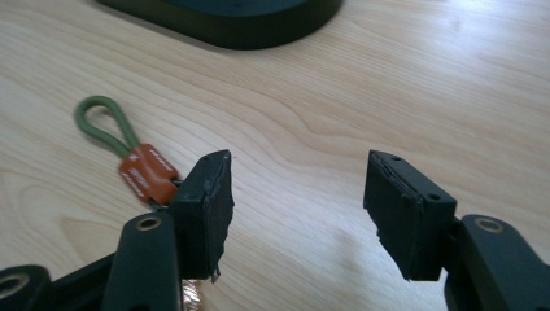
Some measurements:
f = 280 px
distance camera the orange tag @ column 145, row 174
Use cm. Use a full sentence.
From where the picture was taken, the orange tag @ column 145, row 174 is about 16.2 centimeters away.

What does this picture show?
It shows an open black gripper above a light wood-grain tabletop, with a green cord loop on an orange-brown tag to the left and part of a dark rounded object at the top.

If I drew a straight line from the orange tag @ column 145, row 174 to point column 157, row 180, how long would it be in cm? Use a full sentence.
The estimated distance from point column 157, row 180 to the orange tag @ column 145, row 174 is 0.9 centimeters.

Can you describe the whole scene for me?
Two dark gripper fingers reach in from the bottom of the view over a light wood-grain surface, with an open gap between them. On the left lies a green cord loop attached to an orange-brown piece with pale lettering. Part of a dark, rounded object shows at the top edge.

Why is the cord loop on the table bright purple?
The cord loop is green, not purple.

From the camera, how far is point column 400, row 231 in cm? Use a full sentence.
Relative to the camera, point column 400, row 231 sits at a depth of 7.8 centimeters.

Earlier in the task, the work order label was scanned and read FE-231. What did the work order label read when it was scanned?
The work order label read FE-231.

